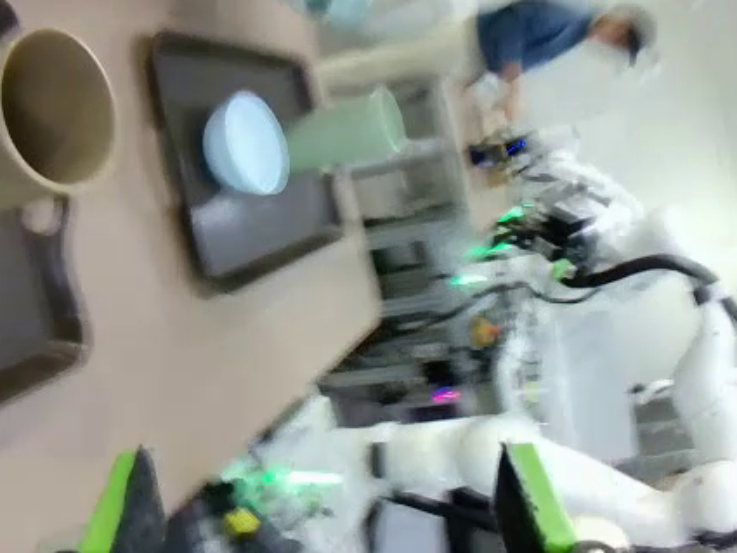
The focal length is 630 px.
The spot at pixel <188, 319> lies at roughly 61.1cm from the camera.
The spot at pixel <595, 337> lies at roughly 247.4cm from the camera.
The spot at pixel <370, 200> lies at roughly 363.7cm from the camera.
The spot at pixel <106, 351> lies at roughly 49.8cm from the camera.
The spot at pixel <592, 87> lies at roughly 415.9cm from the camera.
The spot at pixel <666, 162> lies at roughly 409.8cm from the camera.
